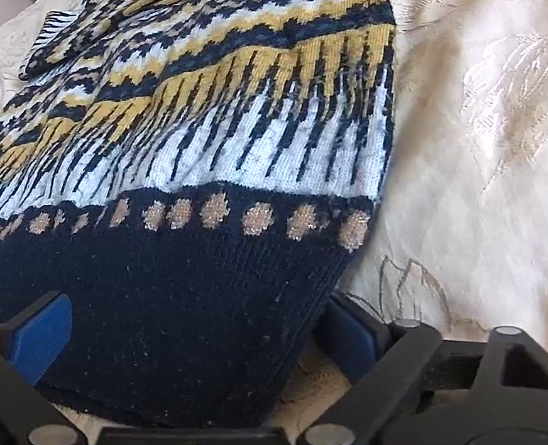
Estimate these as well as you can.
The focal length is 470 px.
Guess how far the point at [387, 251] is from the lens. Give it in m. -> about 0.132 m
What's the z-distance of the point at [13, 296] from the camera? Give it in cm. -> about 18.6 cm
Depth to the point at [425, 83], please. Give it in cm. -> about 15.8 cm
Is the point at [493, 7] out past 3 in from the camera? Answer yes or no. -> yes
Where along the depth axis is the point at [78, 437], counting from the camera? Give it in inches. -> about 2.2 in
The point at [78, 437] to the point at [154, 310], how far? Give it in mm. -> about 97 mm
